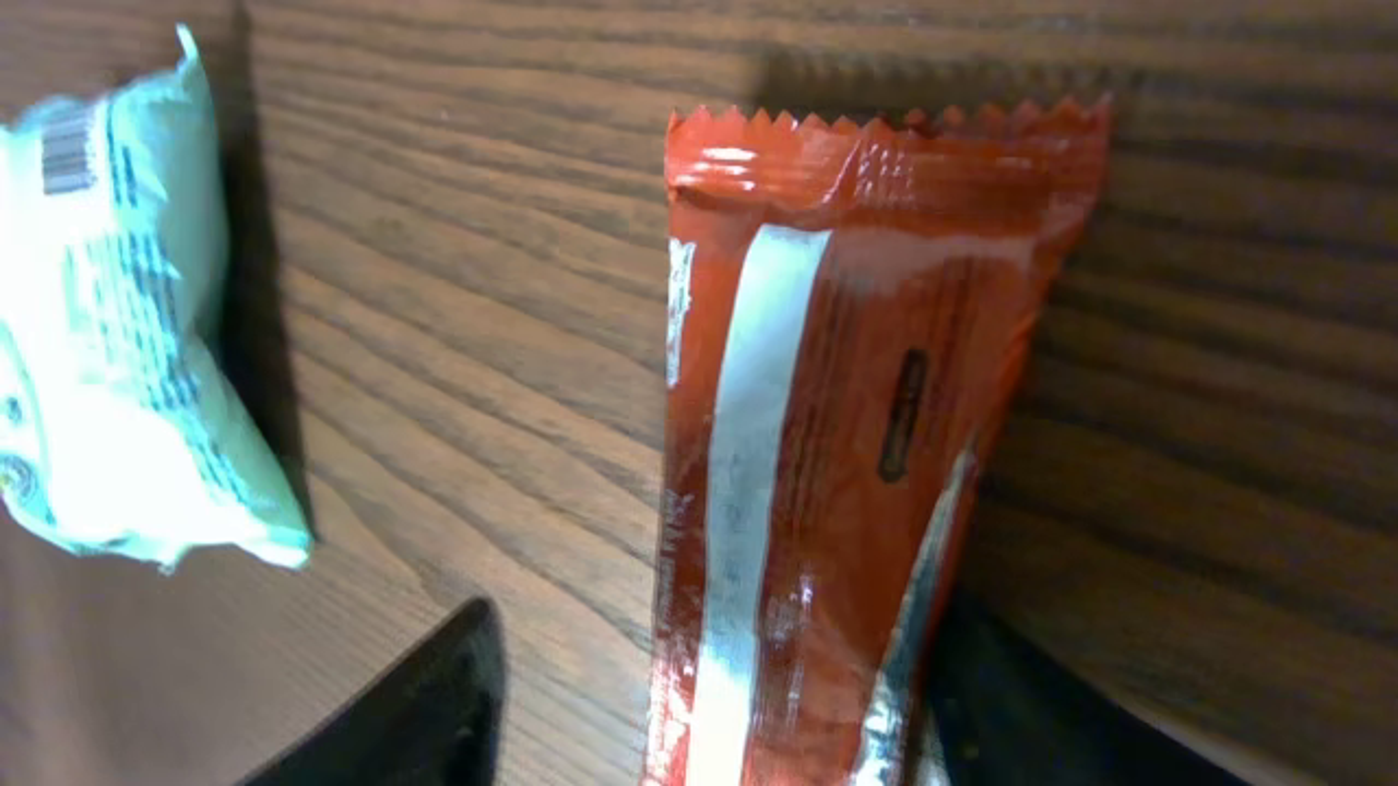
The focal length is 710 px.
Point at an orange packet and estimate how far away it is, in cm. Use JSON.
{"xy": [870, 239], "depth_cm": 7.6}
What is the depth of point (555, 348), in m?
0.128
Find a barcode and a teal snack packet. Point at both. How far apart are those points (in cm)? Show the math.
Barcode: at (66, 153), depth ≈ 14.4 cm
Teal snack packet: at (143, 479), depth ≈ 15.8 cm
Gap in the image plane ≈ 6.9 cm
Depth gap = 15.8 - 14.4 = 1.4 cm
Total distance = √(gap in the image plane² + depth gap²) = √(6.9² + 1.4²) = 7.0 cm
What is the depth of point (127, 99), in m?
0.147
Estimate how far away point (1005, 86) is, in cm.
8.6
